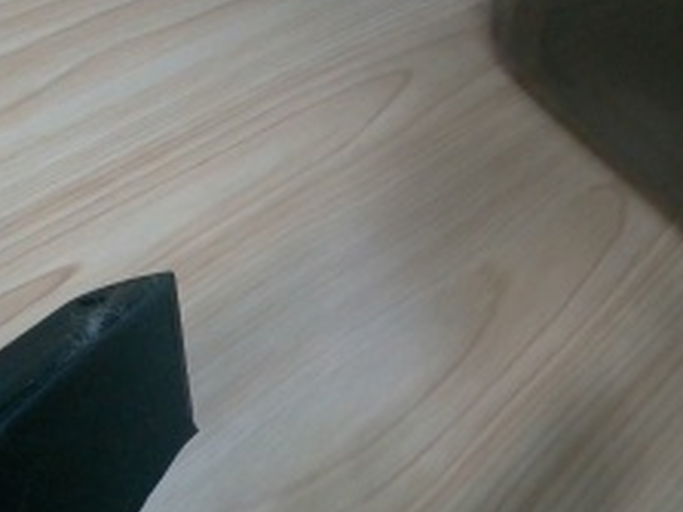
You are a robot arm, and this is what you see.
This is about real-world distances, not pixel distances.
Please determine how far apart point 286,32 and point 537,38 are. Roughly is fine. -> 7 centimeters.
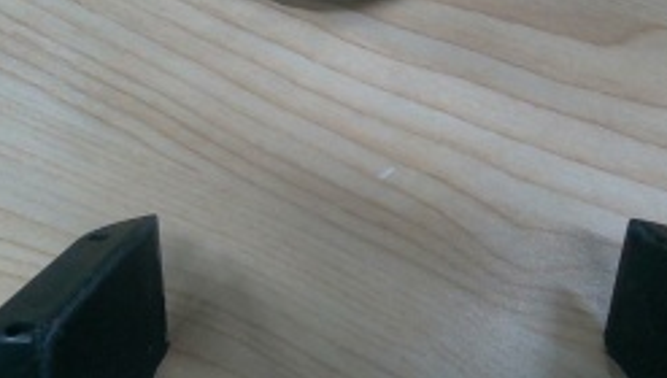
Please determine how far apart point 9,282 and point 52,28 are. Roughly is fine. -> 7 centimeters.
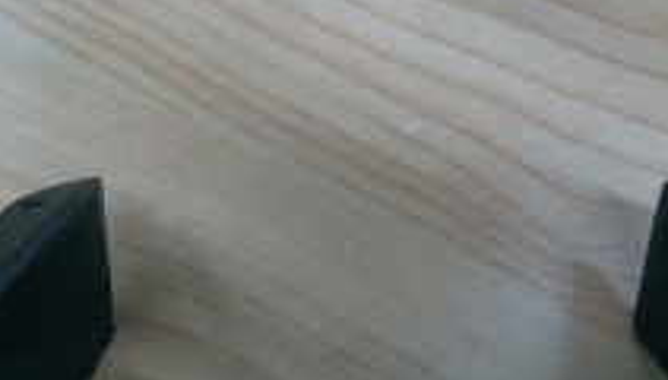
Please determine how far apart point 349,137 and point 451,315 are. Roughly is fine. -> 3 centimeters.
